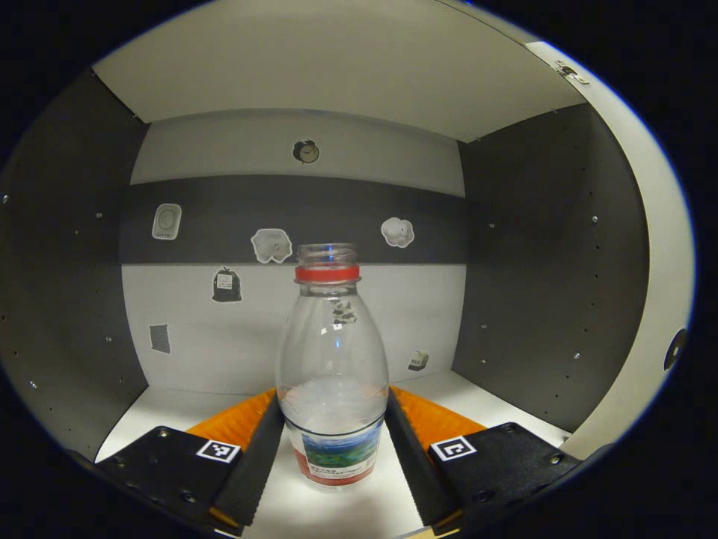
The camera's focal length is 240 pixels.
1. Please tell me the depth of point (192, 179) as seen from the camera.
8.0 in
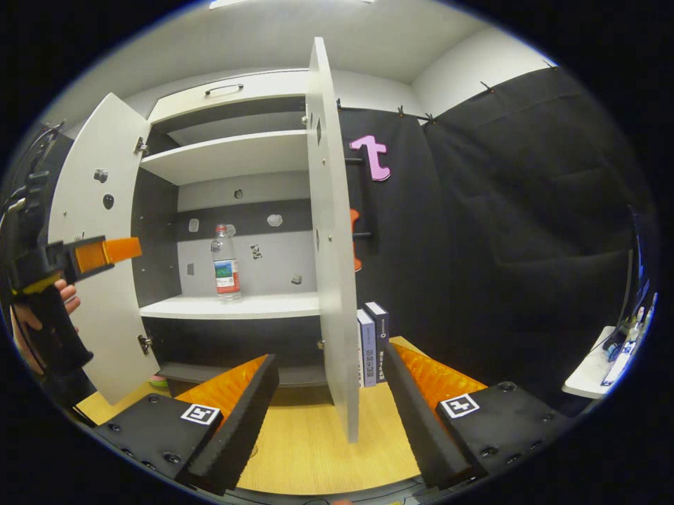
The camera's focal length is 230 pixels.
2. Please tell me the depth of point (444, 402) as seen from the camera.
2.6 in
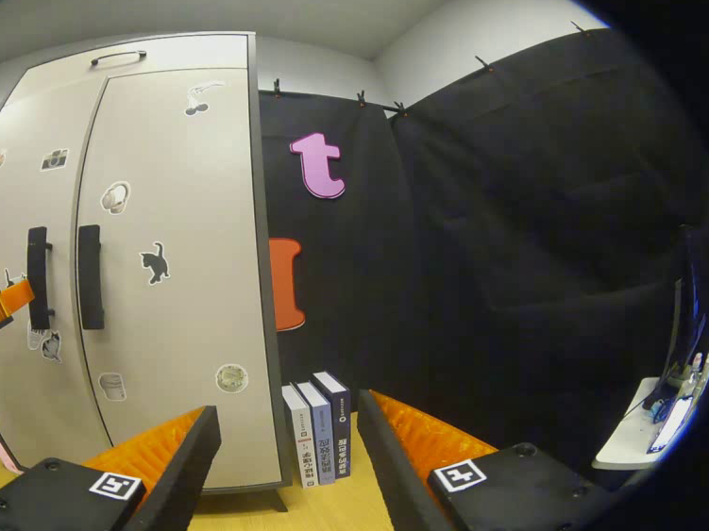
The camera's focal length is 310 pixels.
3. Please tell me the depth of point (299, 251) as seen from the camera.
36.1 in
